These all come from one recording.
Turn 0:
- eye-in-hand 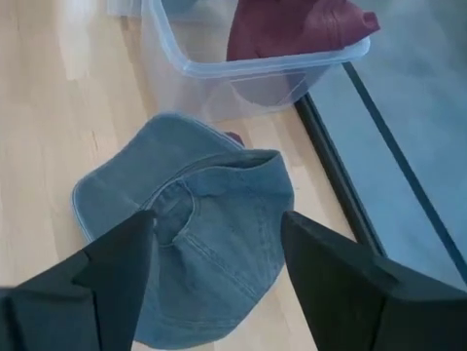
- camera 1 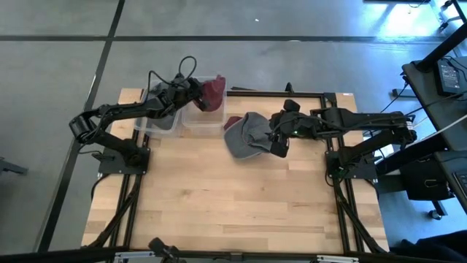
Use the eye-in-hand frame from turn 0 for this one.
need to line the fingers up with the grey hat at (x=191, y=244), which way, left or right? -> left
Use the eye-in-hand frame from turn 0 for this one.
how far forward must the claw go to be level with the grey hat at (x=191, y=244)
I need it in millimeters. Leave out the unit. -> 183
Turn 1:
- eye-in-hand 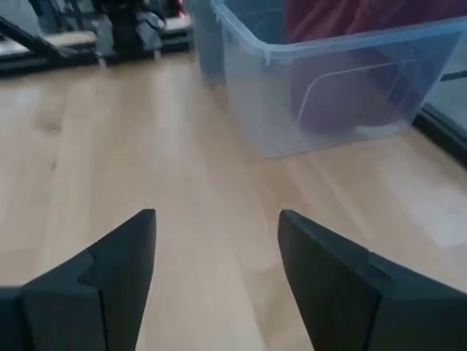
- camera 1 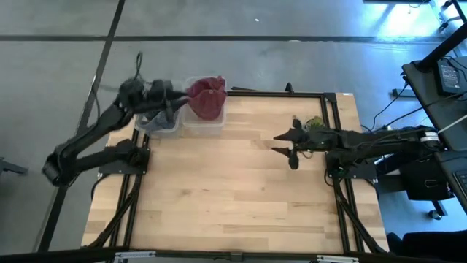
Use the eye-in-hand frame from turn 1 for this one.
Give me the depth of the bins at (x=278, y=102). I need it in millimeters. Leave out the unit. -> 332
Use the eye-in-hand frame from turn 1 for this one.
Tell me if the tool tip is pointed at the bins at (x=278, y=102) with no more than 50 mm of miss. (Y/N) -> N
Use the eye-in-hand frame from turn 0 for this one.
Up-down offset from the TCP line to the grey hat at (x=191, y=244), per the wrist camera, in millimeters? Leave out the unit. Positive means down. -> 126
